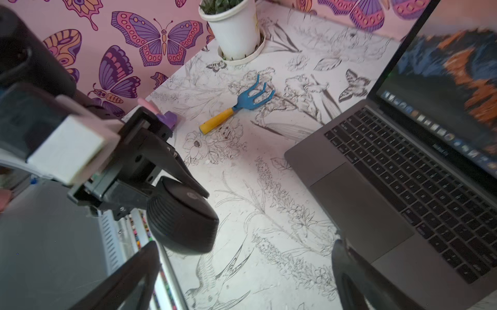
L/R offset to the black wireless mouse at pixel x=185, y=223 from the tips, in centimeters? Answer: 4 to the left
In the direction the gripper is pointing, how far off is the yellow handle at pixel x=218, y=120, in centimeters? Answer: 39
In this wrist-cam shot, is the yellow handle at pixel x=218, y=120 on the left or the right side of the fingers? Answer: left
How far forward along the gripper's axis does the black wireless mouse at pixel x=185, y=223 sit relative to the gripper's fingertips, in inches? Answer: 1
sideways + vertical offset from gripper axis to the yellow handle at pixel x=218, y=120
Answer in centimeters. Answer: 7 to the left, 5 down
